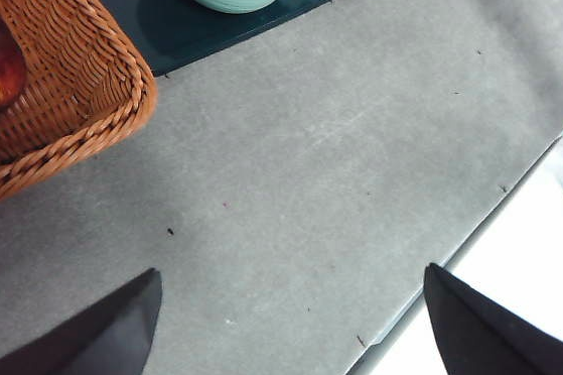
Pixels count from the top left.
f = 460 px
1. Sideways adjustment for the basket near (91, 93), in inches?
About 5 in to the left.
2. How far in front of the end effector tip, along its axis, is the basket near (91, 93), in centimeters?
19 cm or so.
